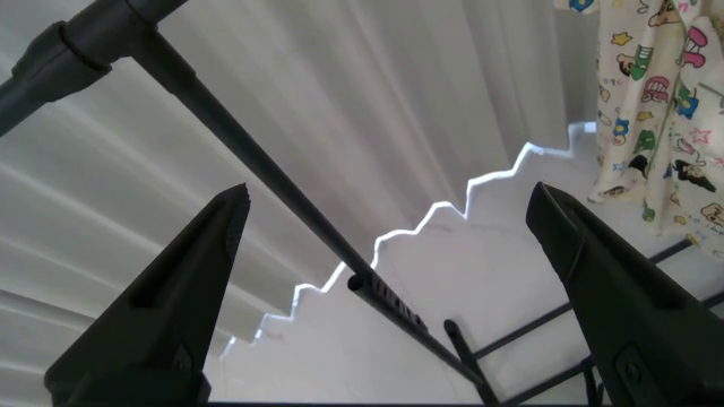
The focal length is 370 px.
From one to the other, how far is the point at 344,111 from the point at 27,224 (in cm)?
83.5

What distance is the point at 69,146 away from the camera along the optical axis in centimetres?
81.4

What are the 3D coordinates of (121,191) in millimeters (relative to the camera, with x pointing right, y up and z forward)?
(-616, 35, 925)

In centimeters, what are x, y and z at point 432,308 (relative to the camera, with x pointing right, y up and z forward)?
(23.6, -34.5, 123.1)

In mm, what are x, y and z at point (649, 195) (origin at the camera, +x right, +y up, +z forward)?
(506, 18, 640)

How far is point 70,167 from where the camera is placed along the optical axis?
2.750 ft

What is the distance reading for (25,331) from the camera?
1076mm

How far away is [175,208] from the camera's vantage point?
3.358ft

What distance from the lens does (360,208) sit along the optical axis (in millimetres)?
1291

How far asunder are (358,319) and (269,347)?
39.1 cm

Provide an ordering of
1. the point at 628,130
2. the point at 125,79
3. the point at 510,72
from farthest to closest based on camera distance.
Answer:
the point at 510,72
the point at 125,79
the point at 628,130

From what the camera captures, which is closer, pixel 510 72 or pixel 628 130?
pixel 628 130

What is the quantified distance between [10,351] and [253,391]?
76.0 cm

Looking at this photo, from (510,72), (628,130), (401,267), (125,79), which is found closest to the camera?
(628,130)

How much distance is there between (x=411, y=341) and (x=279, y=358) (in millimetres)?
527

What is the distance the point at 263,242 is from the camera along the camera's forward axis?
1214 mm

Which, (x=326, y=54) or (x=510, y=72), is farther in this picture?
(x=510, y=72)

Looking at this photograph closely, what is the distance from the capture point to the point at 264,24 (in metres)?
0.798

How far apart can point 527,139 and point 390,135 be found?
1.894 feet

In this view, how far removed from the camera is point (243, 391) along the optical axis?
1.373m

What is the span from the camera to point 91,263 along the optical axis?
3.288ft

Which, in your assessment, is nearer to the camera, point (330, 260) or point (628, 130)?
point (628, 130)

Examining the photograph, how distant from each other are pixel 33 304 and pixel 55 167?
0.495 m
